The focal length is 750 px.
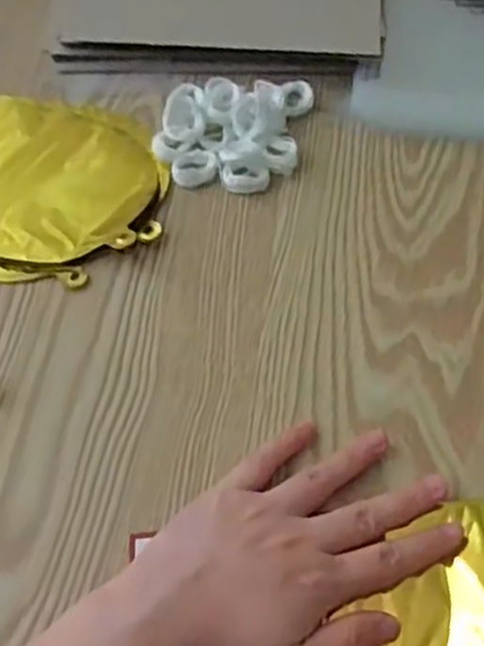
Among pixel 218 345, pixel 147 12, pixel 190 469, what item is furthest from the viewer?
pixel 147 12

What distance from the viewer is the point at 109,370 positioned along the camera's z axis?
399 millimetres

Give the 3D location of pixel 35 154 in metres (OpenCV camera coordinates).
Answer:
(-0.125, -0.101, 0.478)

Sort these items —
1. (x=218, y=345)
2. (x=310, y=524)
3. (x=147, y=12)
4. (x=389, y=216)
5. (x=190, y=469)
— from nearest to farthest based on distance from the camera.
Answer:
(x=310, y=524) → (x=190, y=469) → (x=218, y=345) → (x=389, y=216) → (x=147, y=12)

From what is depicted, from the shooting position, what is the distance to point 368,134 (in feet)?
1.585

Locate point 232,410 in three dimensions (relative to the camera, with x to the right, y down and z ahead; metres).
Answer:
(-0.005, 0.045, 0.383)

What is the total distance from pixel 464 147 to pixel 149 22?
0.754 feet

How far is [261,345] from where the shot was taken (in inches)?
15.87

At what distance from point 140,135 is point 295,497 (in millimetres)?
255

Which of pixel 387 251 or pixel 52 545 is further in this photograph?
pixel 387 251

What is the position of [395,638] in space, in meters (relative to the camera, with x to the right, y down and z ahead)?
(0.067, 0.139, 0.314)

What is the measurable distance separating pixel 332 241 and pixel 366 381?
95 mm

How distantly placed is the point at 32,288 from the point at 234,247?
0.116 metres

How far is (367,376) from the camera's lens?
38.9cm

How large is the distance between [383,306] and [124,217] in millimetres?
157

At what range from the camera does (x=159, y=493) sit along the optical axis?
362 millimetres

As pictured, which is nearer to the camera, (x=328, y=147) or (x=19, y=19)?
(x=328, y=147)

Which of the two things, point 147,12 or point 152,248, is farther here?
point 147,12

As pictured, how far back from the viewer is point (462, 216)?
446mm

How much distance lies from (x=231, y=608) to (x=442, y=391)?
0.531 feet

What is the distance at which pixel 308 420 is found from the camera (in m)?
0.374

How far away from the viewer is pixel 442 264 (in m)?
0.429

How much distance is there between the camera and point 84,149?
1.566 ft
